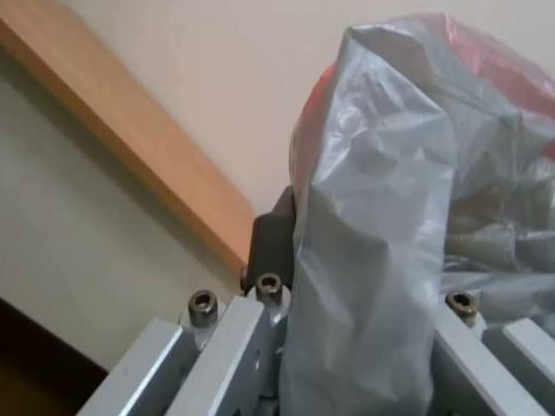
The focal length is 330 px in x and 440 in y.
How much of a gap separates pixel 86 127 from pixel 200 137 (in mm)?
345

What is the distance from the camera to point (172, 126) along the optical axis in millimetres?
565

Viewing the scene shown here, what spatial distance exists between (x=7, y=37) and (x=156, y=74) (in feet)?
1.141

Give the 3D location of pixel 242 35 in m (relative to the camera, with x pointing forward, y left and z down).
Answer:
(0.610, 0.063, -0.239)

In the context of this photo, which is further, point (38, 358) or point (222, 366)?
point (38, 358)

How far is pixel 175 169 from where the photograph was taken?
0.360m

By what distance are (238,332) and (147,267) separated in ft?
0.881

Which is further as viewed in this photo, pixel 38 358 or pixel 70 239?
pixel 38 358

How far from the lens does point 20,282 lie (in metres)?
0.305

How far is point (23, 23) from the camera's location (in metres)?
0.286

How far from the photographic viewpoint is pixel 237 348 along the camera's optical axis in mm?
81

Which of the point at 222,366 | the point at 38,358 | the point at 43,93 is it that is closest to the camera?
the point at 222,366

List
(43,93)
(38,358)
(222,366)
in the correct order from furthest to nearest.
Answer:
(38,358), (43,93), (222,366)

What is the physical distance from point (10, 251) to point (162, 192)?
14.4 centimetres

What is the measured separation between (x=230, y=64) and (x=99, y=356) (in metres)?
0.429

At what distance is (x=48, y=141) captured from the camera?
285mm

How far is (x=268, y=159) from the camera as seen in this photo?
2.186ft

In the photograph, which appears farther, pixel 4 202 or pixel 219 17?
pixel 219 17

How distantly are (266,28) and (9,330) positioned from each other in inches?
23.49

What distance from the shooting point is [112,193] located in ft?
1.000

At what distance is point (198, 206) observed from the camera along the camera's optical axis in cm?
32.7

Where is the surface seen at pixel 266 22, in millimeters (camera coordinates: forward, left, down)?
(614, 20, -259)

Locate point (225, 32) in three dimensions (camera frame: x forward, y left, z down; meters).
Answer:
(0.601, 0.094, -0.240)
